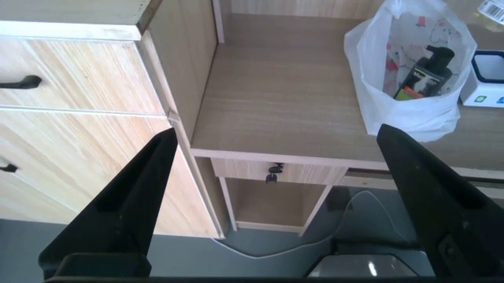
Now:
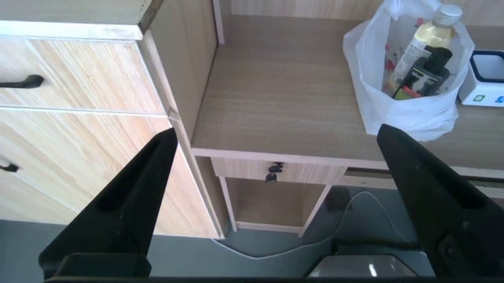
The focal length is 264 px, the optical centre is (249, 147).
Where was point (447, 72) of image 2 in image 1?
[449, 72]
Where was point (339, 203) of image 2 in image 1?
[340, 203]
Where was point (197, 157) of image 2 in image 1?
[197, 158]
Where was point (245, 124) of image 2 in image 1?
[245, 124]
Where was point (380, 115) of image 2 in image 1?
[382, 116]
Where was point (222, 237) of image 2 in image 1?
[222, 237]
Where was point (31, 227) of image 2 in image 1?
[31, 227]
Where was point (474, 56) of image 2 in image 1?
[475, 57]
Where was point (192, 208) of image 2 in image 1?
[192, 208]
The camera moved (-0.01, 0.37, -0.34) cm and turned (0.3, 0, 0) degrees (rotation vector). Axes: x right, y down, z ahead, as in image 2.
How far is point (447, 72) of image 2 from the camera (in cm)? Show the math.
In image 1: (449, 72)
Lens distortion: small
Without the rotation = (449, 72) rotated by (-0.3, 0, 0) degrees = (449, 73)
Shift in x = 449 - 447 = 2 px, too small to triangulate
Estimated depth: about 46.4 cm
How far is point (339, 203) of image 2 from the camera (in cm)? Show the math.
In image 1: (340, 203)
Lens distortion: small
Without the rotation = (340, 203) rotated by (-0.3, 0, 0) degrees = (340, 204)
Shift in x = 340 - 339 = 1 px, too small to triangulate
Estimated depth: about 113.3 cm
